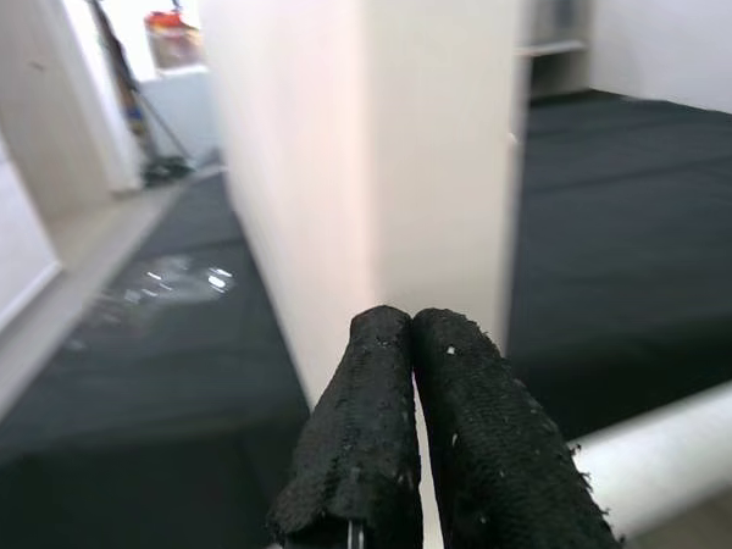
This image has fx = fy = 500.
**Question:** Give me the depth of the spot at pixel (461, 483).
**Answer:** About 6.0 centimeters.

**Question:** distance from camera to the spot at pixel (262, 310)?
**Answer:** About 42.2 centimeters.

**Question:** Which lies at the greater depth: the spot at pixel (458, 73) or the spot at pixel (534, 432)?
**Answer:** The spot at pixel (458, 73).

